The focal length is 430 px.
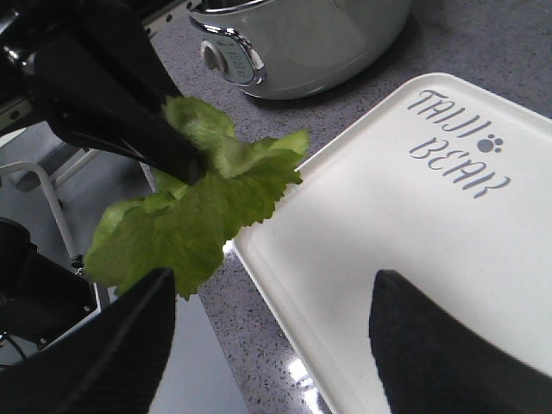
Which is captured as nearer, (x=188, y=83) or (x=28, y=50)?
(x=28, y=50)

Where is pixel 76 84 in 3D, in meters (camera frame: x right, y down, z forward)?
(-0.078, -0.042, 0.168)

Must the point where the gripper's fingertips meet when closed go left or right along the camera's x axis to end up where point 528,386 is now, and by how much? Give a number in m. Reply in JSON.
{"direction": "right", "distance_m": 0.039}

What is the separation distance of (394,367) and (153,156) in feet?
0.425

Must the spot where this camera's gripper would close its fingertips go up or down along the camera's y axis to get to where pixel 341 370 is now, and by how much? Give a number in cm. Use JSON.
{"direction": "down", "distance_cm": 9.4}

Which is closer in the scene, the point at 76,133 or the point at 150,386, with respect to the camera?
the point at 150,386

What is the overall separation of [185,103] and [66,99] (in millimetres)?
47

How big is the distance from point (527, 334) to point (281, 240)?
0.199 m

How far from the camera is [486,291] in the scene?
0.293 metres

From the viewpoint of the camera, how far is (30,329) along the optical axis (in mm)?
530

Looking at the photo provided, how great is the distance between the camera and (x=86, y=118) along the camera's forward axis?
7.64 inches

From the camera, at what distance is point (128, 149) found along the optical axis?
193mm

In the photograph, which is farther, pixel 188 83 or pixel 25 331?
pixel 188 83

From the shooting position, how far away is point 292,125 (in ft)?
1.592

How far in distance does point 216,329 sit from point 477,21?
41.4 cm

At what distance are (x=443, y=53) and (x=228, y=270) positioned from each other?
317 mm

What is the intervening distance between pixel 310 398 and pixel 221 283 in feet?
0.436

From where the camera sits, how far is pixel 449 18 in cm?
48.3

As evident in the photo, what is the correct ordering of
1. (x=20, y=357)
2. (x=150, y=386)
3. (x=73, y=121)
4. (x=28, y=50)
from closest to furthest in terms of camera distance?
(x=150, y=386), (x=28, y=50), (x=73, y=121), (x=20, y=357)

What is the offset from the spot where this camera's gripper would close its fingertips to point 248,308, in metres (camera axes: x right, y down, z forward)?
(-0.023, 0.068, 0.247)

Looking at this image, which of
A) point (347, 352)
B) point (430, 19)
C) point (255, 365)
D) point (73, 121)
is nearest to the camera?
point (73, 121)

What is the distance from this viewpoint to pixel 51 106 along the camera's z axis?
0.604ft

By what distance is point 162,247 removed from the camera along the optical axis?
0.698 ft

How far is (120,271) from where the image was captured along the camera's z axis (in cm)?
20.6

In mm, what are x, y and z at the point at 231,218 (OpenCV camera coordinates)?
(-24, 14, 233)

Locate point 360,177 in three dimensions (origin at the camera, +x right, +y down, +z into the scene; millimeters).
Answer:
(79, -15, 397)

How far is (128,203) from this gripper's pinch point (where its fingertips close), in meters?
0.096
